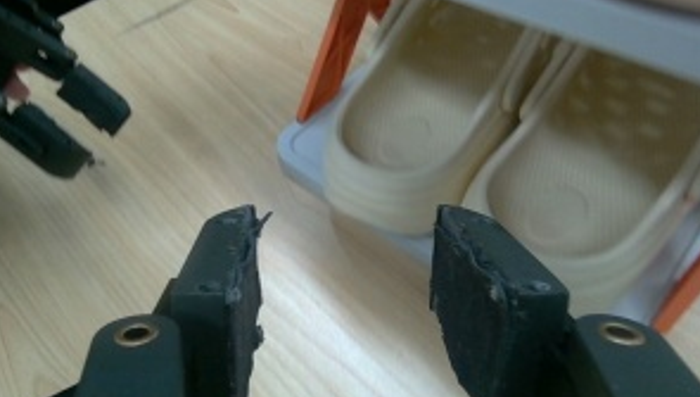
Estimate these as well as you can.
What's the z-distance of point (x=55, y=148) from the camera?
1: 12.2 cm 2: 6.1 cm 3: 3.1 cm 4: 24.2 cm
4
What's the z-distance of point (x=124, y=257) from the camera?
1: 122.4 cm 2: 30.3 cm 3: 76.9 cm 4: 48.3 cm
2
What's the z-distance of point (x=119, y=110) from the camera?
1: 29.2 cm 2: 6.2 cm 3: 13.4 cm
1
